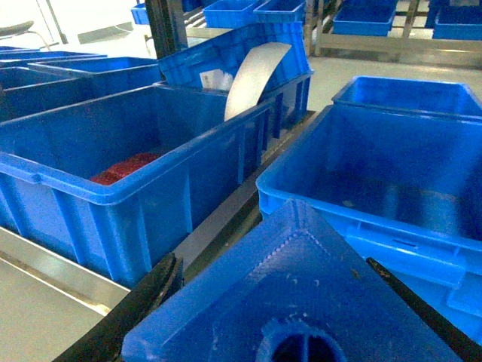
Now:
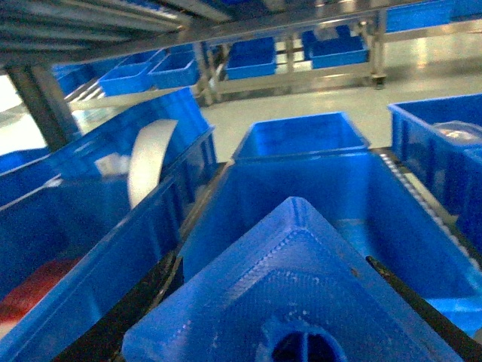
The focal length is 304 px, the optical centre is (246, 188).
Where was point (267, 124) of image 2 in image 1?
[371, 80]
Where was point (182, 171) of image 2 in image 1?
[276, 103]
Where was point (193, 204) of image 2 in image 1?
[276, 140]
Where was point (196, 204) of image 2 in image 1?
[278, 141]
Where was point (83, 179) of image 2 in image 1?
[186, 88]
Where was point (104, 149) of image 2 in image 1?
[210, 63]
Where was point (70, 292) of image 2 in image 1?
[175, 164]
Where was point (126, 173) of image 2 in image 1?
[226, 90]
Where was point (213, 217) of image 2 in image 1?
[308, 143]
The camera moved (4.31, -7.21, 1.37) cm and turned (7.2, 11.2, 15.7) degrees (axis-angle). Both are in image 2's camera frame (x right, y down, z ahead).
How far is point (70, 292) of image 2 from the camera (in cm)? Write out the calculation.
In image 1: (175, 164)
Lens distortion: small
Without the rotation = (175, 164) rotated by (-7.2, -11.2, -15.7) degrees = (110, 232)
Parallax in y = 232 - 292 = -60 px
Pixels from centre = 232 - 188 = 44 px
Depth = (focal length · move down - pixels from centre · move ahead) / parallax = (304 · (-7.21) - 44 · 1.37) / (-60) = (-2191.84 - 60.28) / (-60) = -2252.12 / (-60) = 37.5 cm
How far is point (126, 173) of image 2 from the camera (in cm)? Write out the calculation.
In image 1: (226, 90)
Lens distortion: small
Without the rotation = (226, 90) rotated by (-7.2, -11.2, -15.7) degrees = (146, 145)
Parallax in y = 145 - 173 = -28 px
Pixels from centre = 145 - 188 = -43 px
Depth = (focal length · move down - pixels from centre · move ahead) / parallax = (304 · (-7.21) - (-43) · 1.37) / (-28) = (-2191.84 - (-58.91)) / (-28) = -2132.93 / (-28) = 76.2 cm
